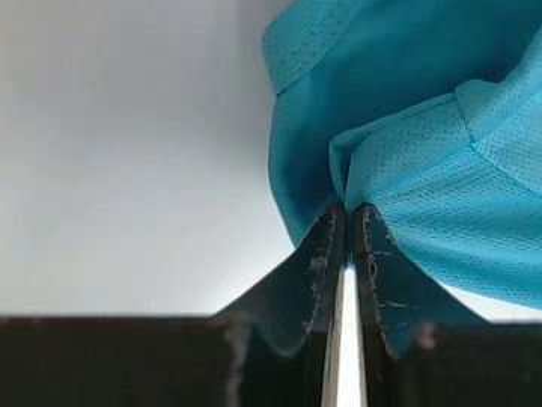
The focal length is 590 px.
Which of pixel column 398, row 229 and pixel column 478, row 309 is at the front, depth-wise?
Pixel column 398, row 229

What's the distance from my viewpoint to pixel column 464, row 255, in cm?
18.1cm

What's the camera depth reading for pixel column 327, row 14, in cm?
14.6cm

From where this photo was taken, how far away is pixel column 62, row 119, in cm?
15.7cm

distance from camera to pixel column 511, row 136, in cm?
16.0cm

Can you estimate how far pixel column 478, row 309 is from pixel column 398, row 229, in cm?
5.5cm

